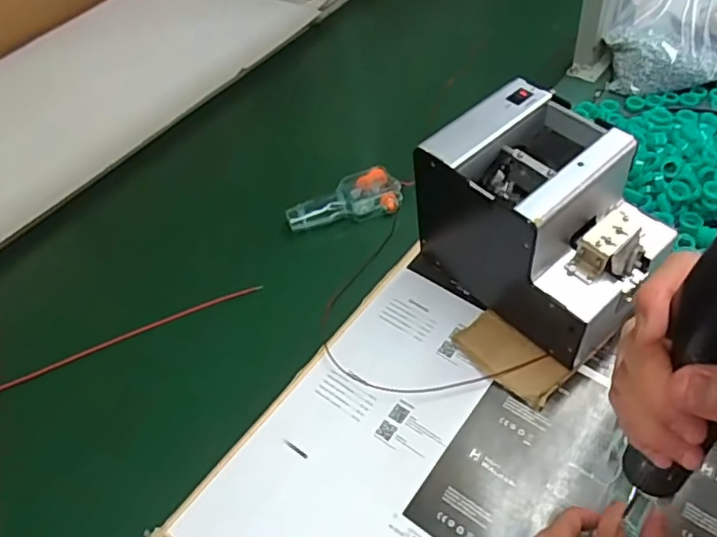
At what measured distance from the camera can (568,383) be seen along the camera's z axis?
48.8cm

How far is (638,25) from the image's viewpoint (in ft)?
2.318

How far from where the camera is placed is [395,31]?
1039 mm

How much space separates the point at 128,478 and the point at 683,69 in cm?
75.7

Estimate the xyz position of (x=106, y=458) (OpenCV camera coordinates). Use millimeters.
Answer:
(-248, 187, 602)

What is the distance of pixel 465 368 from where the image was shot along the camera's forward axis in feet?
1.659

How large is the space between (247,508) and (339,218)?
0.310 meters

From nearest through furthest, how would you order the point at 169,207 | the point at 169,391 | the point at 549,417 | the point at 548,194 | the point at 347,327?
the point at 548,194 → the point at 549,417 → the point at 347,327 → the point at 169,391 → the point at 169,207

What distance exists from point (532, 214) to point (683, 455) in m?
0.195

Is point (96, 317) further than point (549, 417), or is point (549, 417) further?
point (96, 317)

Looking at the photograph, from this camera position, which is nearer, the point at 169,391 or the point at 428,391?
the point at 428,391

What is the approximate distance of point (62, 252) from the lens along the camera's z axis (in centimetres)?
85.9

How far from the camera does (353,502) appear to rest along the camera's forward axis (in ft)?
1.496

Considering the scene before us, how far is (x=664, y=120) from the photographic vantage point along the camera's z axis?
63.2 cm

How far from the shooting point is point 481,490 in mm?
447

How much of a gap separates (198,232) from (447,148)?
0.532 meters

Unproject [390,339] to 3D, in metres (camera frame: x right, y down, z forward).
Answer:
(0.029, 0.064, 0.533)

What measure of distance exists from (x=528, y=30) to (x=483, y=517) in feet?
2.987

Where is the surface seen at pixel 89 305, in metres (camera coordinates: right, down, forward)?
(-0.388, 0.054, 0.886)

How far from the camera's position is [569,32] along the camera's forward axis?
1.074 meters

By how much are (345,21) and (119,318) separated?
60.0 centimetres

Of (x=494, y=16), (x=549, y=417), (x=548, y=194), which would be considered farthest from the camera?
(x=494, y=16)
